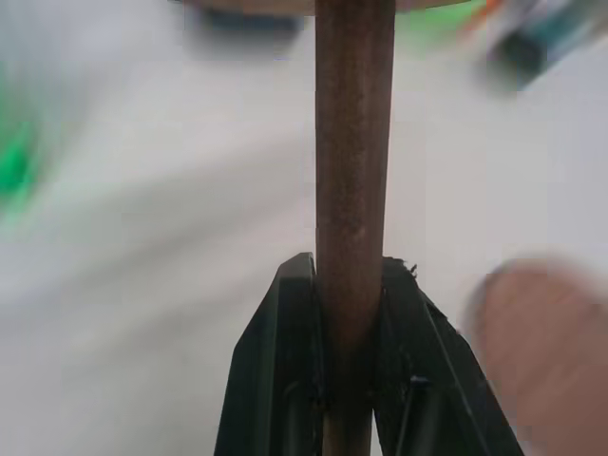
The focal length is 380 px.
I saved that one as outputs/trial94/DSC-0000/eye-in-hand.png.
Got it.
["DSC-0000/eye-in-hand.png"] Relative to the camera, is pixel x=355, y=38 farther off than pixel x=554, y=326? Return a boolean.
false
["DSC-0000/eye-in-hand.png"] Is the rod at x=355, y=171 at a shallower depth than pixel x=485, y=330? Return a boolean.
true
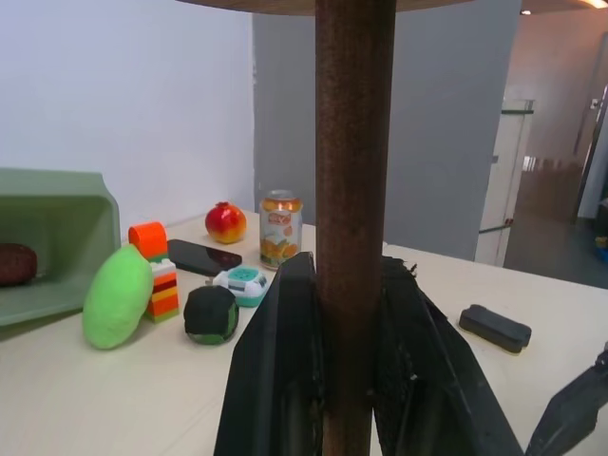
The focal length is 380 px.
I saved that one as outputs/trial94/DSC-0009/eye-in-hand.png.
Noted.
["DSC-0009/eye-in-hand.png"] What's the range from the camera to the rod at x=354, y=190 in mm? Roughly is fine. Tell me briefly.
65 millimetres.
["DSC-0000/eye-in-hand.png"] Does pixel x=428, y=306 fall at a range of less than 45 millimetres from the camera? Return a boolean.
false
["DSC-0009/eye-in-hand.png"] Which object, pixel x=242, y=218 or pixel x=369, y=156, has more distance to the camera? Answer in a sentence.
That would be pixel x=242, y=218.
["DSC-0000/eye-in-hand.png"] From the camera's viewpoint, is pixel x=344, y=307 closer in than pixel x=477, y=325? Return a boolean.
true
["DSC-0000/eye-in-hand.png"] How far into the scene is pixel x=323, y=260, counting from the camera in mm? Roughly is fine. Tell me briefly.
Roughly 73 millimetres.
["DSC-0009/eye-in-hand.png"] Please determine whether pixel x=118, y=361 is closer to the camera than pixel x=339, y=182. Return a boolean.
false
